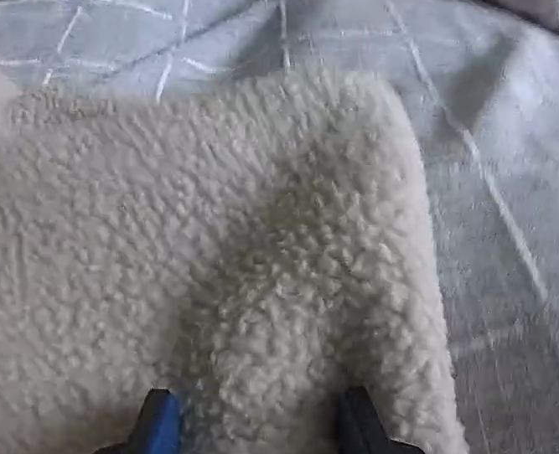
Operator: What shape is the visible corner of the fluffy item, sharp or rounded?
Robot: Rounded corner
Operator: What's the camera's distance to the fleece located at x=7, y=270?
Robot: about 12.5 centimeters
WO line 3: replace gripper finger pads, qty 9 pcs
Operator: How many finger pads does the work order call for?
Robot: 9 pcs
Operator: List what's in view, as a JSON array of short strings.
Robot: ["cream fluffy fleece", "grey fabric with white lines", "gripper fingers"]
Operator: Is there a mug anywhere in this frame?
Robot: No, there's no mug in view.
